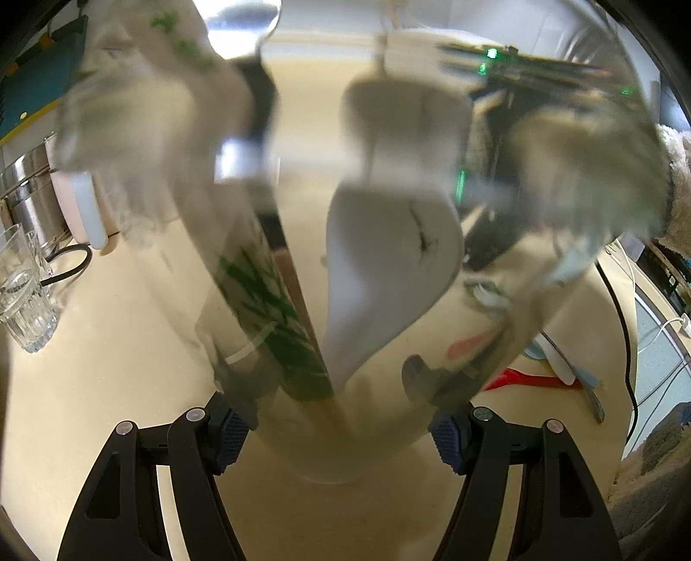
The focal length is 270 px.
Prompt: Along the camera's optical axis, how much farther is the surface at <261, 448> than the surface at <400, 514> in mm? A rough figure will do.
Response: 25 mm

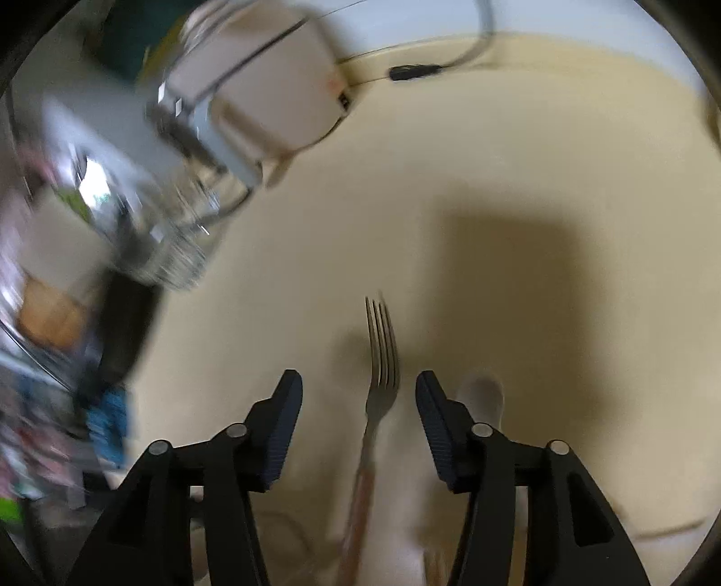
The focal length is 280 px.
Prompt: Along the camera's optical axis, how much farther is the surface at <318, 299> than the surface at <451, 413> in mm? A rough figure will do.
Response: 116 mm

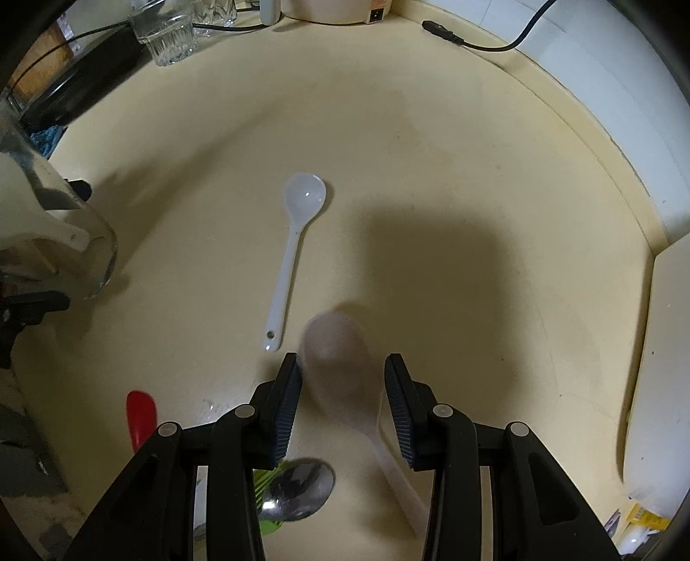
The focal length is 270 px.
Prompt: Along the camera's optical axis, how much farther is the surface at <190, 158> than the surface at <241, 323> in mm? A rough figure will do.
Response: 20 mm

